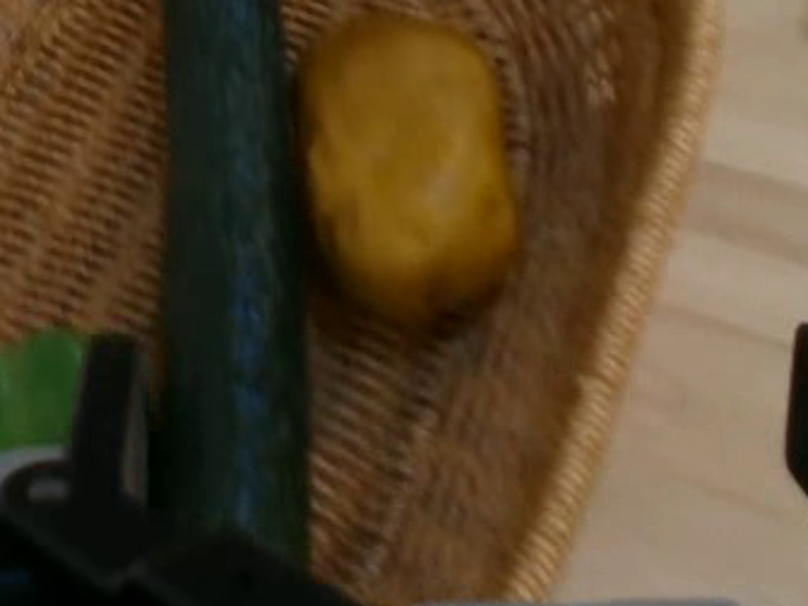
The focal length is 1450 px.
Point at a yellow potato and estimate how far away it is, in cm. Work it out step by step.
Pixel: (410, 188)
Edges: (387, 15), (428, 323)
Size in pixels = sqrt((428 - 387)**2 + (323 - 15)**2) = 311 px
True size ~ 8.7 cm
Distance = focal length * true size / size in pixels = 1450 * 8.7 / 311 = 40.6 cm
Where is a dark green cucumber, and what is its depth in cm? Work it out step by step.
Pixel: (232, 277)
Edges: (167, 91), (287, 91)
Size in pixels = 287 - 167 = 120 px
True size ~ 3.4 cm
Distance = focal length * true size / size in pixels = 1450 * 3.4 / 120 = 41.1 cm
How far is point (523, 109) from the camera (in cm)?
44.5
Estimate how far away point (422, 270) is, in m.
0.377
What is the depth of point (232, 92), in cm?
40.0
